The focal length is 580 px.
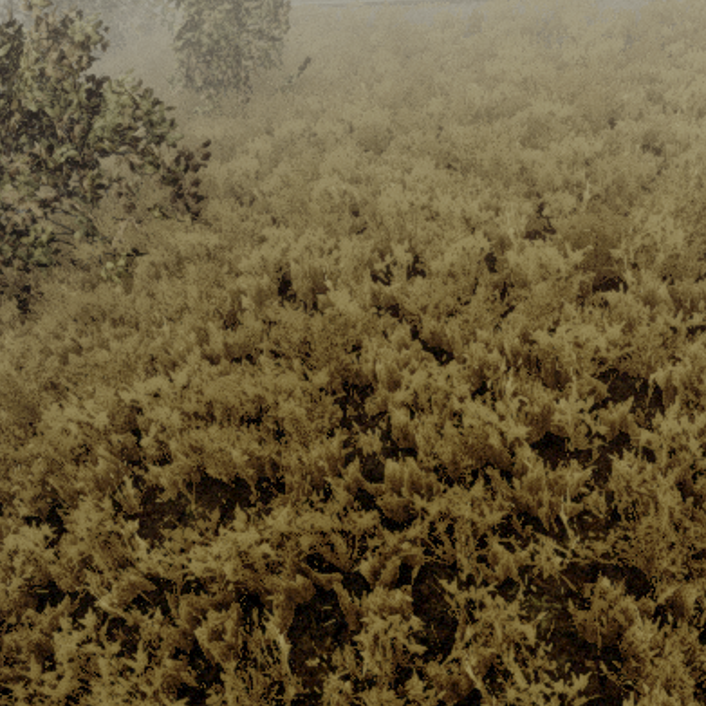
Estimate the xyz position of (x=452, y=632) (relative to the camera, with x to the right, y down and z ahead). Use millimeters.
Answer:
(563, 1577, 3490)

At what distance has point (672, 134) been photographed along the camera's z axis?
6.95 m

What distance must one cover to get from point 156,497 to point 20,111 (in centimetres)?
441

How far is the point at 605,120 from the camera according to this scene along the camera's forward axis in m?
7.97

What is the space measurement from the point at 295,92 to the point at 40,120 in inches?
285

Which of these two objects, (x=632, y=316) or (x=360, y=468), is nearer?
(x=360, y=468)

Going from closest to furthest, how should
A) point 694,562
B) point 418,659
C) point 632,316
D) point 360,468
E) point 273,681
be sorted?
point 694,562, point 418,659, point 273,681, point 360,468, point 632,316

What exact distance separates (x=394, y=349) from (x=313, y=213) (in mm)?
2656

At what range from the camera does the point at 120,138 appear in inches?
279

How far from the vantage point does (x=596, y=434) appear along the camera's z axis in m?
4.29

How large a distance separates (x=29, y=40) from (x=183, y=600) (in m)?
6.28

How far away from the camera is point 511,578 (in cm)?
365

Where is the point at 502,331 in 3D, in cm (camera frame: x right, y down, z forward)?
(127, -21, 493)

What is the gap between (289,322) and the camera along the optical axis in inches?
207

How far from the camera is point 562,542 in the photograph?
3.75 metres

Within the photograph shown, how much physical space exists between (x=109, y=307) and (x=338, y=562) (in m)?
4.02

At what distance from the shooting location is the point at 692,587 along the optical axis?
3066mm

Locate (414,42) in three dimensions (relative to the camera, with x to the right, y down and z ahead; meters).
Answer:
(1.41, -7.20, 12.72)

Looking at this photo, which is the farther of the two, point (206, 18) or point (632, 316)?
point (206, 18)

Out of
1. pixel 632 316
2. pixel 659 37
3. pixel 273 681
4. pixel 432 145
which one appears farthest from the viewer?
pixel 659 37

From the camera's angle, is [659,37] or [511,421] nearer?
[511,421]

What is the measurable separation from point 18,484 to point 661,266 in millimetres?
5703

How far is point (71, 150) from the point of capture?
6.22m
